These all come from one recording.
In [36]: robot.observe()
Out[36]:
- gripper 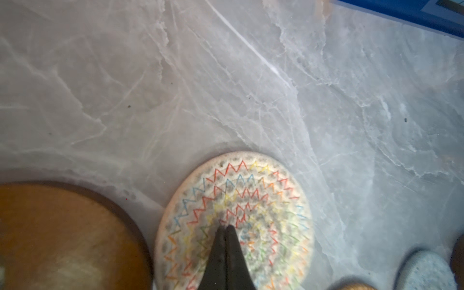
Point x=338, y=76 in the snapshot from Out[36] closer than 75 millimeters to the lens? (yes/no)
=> no
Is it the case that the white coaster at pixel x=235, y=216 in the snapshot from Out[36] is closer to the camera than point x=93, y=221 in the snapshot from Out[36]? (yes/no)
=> no
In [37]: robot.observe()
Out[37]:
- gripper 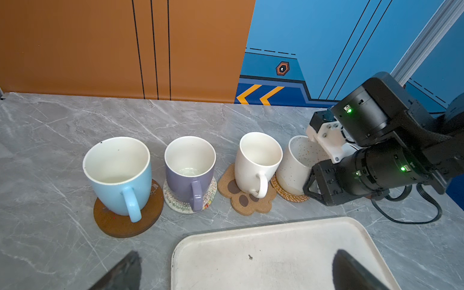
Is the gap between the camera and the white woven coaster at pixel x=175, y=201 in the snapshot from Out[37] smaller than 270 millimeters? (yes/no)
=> no
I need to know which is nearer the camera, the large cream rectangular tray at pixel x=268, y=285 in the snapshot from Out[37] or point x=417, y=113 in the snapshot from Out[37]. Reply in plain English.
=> It's point x=417, y=113 in the snapshot from Out[37].
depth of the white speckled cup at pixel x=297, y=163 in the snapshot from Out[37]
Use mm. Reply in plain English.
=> About 377 millimeters.
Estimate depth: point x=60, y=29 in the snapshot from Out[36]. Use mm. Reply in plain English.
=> Roughly 85 millimeters.
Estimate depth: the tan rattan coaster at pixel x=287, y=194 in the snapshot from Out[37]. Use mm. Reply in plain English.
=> The depth is 442 millimeters.
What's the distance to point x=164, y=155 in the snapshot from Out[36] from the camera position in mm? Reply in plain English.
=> Maybe 98 millimeters.
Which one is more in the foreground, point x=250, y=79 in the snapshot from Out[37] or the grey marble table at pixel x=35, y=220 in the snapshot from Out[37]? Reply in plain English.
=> The grey marble table at pixel x=35, y=220 in the snapshot from Out[37] is the nearer one.
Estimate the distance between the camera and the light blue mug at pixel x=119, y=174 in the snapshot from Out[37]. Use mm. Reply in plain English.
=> The light blue mug at pixel x=119, y=174 in the snapshot from Out[37] sits about 346 millimeters away.
